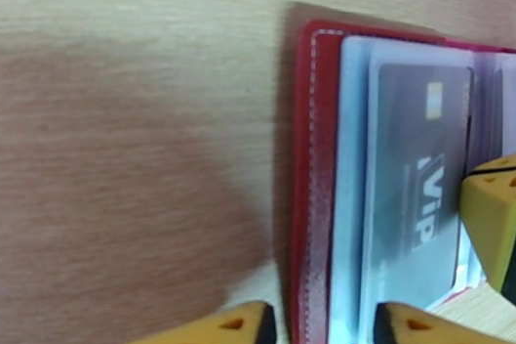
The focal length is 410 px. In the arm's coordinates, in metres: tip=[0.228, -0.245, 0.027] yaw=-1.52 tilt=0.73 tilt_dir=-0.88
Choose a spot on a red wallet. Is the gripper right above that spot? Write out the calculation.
Red wallet: at (320, 36)
Where the gripper would land: (291, 292)
Offset right in the image ≈ 0.006 m
Offset up in the image ≈ 0.067 m
Image right, in the arm's axes = (cos(yaw), sin(yaw)) = (cos(-1.52), sin(-1.52)) = (0.051, -0.999)
Image up, in the arm's axes = (-sin(yaw), cos(yaw)) = (0.999, 0.051)
Move = offset right * image right + offset up * image up = 0.006 * (0.051, -0.999) + 0.067 * (0.999, 0.051) = (0.067, -0.003) m
Target = tip + move = (0.228, -0.245) + (0.067, -0.003) = (0.295, -0.248) m
Length of the move = sqrt(0.067^2 + (-0.003)^2) = 0.067 m
Lined up (within 0.02 m)? 0.067 >= 0.02, so no
